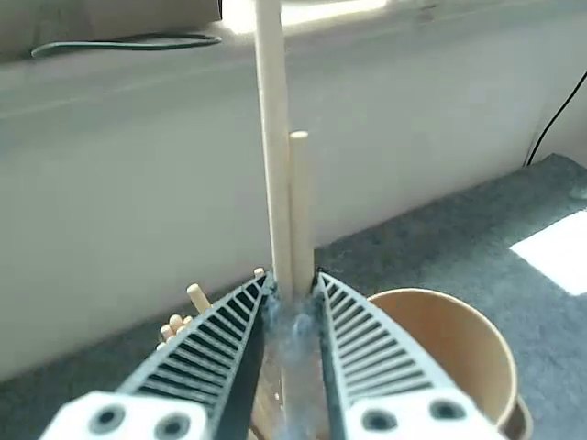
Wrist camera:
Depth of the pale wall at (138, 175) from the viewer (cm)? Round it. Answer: The pale wall at (138, 175) sits about 34 centimetres away.
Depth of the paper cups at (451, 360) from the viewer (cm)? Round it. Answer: The paper cups at (451, 360) sits about 19 centimetres away.
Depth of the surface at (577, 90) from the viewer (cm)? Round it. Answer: The surface at (577, 90) sits about 56 centimetres away.
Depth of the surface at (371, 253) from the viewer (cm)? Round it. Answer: The surface at (371, 253) sits about 48 centimetres away.
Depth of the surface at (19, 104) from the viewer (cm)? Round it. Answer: The surface at (19, 104) sits about 24 centimetres away.
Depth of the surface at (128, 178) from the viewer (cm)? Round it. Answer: The surface at (128, 178) sits about 34 centimetres away.
